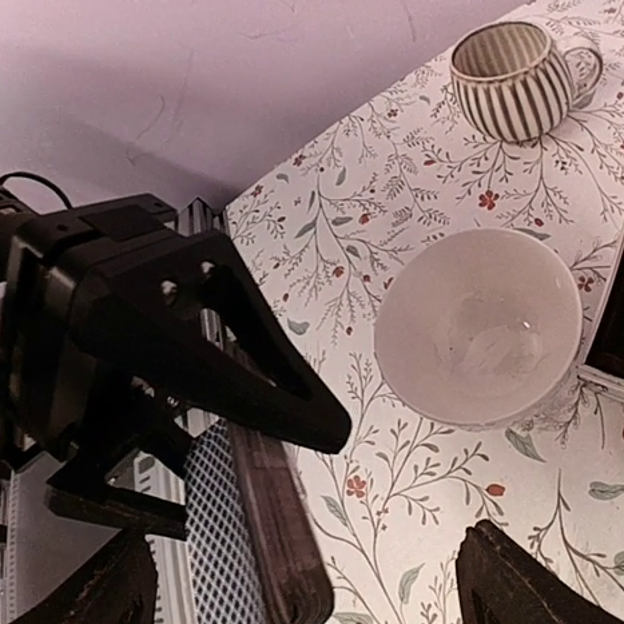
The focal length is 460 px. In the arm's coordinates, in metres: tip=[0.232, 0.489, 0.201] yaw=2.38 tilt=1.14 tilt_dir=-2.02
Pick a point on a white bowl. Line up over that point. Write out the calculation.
White bowl: at (480, 321)
Spot straight below the gripper: (306, 551)
Error right in the picture ≈ 0.025 m
Error up in the picture ≈ 0.140 m
Picture right, in the arm's axes = (cos(yaw), sin(yaw)) = (cos(2.38), sin(2.38)) = (-0.724, 0.690)
Picture up, in the arm's axes = (-sin(yaw), cos(yaw)) = (-0.690, -0.724)
Move = error right × picture right + error up × picture up = 0.025 × (-0.724, 0.690) + 0.140 × (-0.690, -0.724) = (-0.115, -0.084) m
Goal = tip + move = (0.232, 0.489) + (-0.115, -0.084) = (0.117, 0.405) m
Distance to move = √((-0.115)² + (-0.084)²) = 0.142 m
Lined up before the move (within 0.02 m)? 0.142 ≥ 0.02, so no
